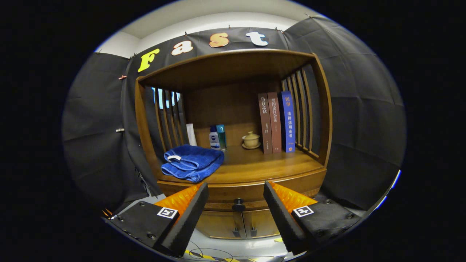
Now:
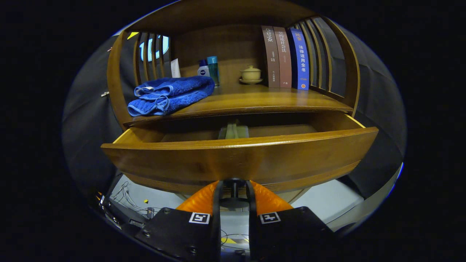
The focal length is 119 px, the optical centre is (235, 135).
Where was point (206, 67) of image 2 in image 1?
[215, 134]
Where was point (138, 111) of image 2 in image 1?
[172, 173]
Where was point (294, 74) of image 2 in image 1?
[283, 139]
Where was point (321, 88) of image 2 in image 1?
[304, 147]
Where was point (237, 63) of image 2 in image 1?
[240, 127]
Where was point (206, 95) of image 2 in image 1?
[219, 165]
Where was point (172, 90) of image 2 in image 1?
[198, 166]
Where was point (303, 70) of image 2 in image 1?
[290, 135]
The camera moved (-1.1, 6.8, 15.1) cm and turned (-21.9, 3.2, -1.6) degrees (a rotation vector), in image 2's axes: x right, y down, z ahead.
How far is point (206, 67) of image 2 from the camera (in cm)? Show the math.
Match in image 1: (215, 134)
Lens distortion: too large to triangulate
Estimated depth ≈ 36.8 cm
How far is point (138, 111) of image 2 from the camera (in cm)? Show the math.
Match in image 1: (172, 173)
Lens distortion: too large to triangulate
Estimated depth ≈ 19.5 cm
